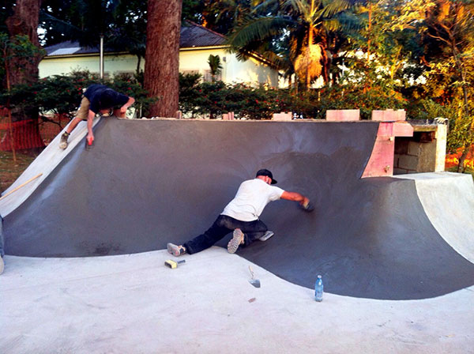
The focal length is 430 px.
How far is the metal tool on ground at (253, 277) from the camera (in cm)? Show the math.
Endpoints: (248, 266), (260, 287)
Actual size ≈ 25.0 cm
Apparent size = √((260 − 248)² + (287 − 266)²) = 24 px
Distance = focal length × actual size / apparent size = 430 × 25.0 / 24 = 447.9 cm
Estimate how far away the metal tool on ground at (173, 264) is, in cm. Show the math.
Endpoints: (164, 262), (185, 262)
Actual size ≈ 24.5 cm
Apparent size = 185 − 164 = 21 px
Distance = focal length × actual size / apparent size = 430 × 24.5 / 21 = 501.7 cm
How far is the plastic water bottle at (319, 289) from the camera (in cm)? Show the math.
Endpoints: (319, 274), (319, 302)
Actual size ≈ 25.5 cm
Apparent size = 302 − 274 = 28 px
Distance = focal length × actual size / apparent size = 430 × 25.5 / 28 = 391.6 cm
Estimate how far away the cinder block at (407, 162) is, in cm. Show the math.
Endpoints: (397, 162), (418, 162)
Actual size ≈ 33.8 cm
Apparent size = 418 − 397 = 21 px
Distance = focal length × actual size / apparent size = 430 × 33.8 / 21 = 692.1 cm
